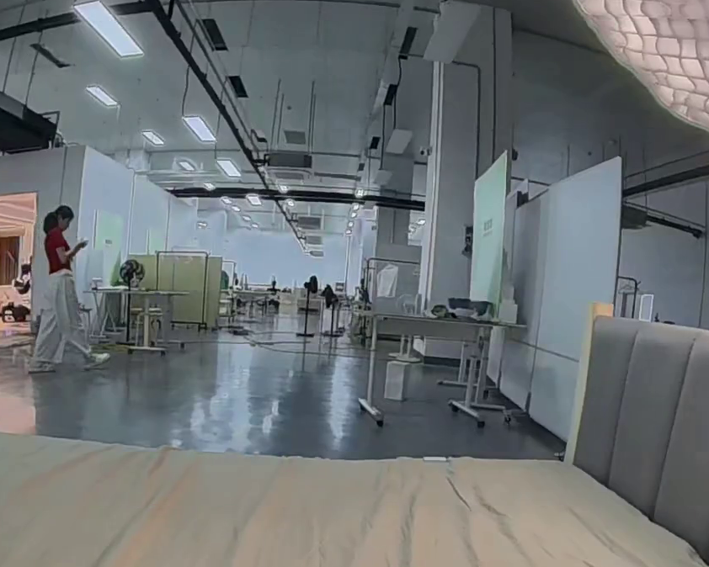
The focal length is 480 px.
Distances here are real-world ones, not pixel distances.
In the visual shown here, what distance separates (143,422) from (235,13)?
5.910m

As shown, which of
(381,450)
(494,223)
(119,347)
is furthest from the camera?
(119,347)

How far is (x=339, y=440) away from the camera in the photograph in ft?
8.682

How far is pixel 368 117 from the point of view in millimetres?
7914

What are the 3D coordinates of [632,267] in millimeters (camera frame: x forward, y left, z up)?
(8192, -5224, 553)

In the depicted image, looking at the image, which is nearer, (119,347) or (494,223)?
(494,223)

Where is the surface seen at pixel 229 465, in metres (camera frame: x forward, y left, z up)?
(0.859, 0.244, -0.349)

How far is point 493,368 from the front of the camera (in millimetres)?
4392

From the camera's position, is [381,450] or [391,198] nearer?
[381,450]

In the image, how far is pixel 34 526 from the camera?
0.512m

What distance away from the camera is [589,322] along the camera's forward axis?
1041 millimetres

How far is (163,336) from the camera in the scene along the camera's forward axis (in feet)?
19.376

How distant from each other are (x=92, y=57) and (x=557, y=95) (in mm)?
6979

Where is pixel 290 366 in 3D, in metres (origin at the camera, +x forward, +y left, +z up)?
(4.912, 0.672, -0.857)

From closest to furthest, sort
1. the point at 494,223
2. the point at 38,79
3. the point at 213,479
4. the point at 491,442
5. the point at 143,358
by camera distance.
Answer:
the point at 213,479, the point at 491,442, the point at 494,223, the point at 143,358, the point at 38,79

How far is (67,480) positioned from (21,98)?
761.6 centimetres

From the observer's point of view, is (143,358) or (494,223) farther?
(143,358)

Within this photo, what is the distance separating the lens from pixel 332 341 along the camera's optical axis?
6748mm

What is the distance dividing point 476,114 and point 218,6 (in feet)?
12.442

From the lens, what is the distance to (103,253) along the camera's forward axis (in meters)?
6.694

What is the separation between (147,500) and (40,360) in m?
4.418

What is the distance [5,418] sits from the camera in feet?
8.119

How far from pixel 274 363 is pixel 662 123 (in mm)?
7420
